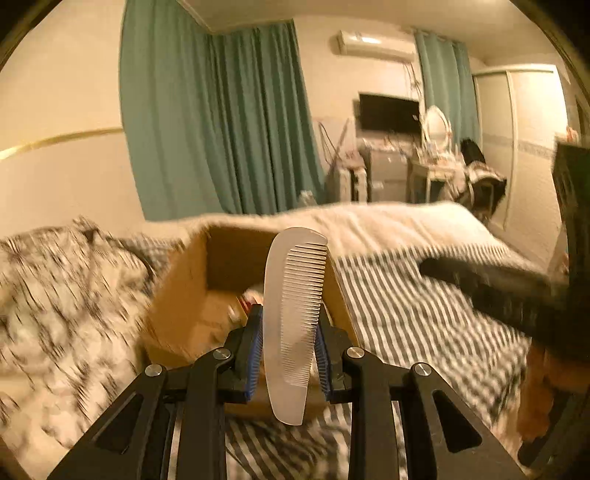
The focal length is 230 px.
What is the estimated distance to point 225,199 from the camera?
7.168 feet

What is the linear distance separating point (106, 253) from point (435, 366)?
590mm

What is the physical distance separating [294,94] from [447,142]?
1.820 meters

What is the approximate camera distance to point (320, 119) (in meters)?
2.053

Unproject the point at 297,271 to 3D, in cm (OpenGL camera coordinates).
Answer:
(0.5, -0.8, -10.1)

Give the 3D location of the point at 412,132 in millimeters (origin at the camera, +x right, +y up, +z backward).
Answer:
(1394, 1324, -1971)

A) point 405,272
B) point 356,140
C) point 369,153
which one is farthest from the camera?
point 356,140

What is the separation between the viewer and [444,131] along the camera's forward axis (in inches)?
73.18

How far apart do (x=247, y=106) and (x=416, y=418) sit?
2583 mm

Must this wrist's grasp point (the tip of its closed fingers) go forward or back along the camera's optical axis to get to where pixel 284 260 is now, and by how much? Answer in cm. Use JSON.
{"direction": "back", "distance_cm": 2.9}

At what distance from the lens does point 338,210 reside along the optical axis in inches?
28.60

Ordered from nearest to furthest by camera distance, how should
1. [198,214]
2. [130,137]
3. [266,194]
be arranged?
[130,137] < [198,214] < [266,194]

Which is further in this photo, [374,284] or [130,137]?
[130,137]

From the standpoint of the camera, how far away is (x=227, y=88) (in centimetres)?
190.7

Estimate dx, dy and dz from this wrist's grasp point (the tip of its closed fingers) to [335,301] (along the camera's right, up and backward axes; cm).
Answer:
(6.4, -2.9, -15.7)

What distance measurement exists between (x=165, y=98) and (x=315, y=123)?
153.5 centimetres

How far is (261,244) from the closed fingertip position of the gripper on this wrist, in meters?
0.291

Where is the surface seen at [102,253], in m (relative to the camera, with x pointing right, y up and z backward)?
(-0.308, -0.001, -0.289)

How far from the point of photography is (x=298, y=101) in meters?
1.961

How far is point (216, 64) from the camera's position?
5.693 ft

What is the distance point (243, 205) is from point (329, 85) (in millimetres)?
1660

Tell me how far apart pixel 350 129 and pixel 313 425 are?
2.468 metres

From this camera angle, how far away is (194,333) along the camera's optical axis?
357mm

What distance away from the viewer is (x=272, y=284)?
0.338ft

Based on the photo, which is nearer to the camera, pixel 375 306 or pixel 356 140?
pixel 375 306

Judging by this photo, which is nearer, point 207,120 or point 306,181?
point 207,120

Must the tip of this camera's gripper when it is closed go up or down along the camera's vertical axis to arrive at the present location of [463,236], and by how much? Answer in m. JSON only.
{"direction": "up", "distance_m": 0.088}
